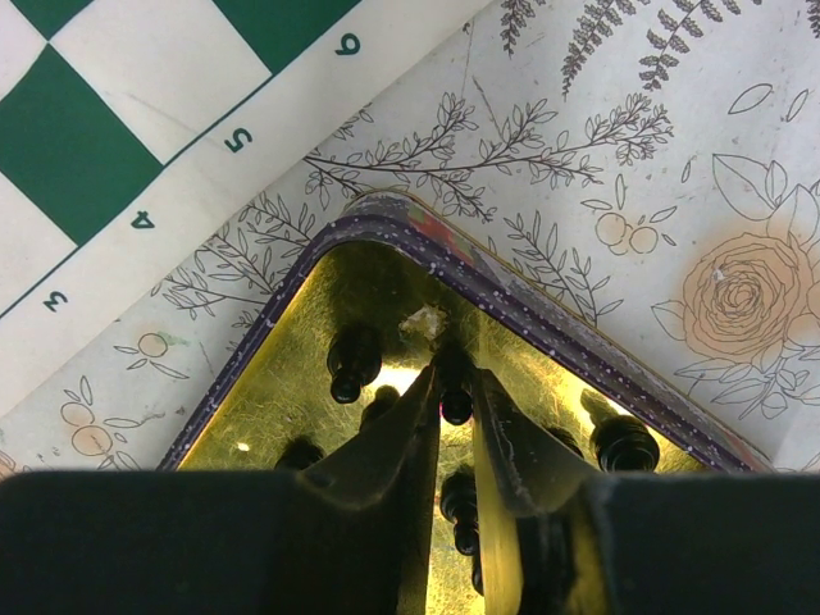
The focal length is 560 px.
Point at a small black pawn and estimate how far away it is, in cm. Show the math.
Location: (625, 447)
Edge pixels: (593, 443), (656, 443)
Size in pixels = 656 - 593 = 63 px
True size ~ 1.9 cm
Depth = focal length * true size / size in pixels = 560 * 1.9 / 63 = 16.9 cm
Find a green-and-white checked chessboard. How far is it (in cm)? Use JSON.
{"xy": [113, 114], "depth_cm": 14.2}
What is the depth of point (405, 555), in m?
0.069
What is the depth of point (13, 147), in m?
0.144
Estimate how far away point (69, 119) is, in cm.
14.2
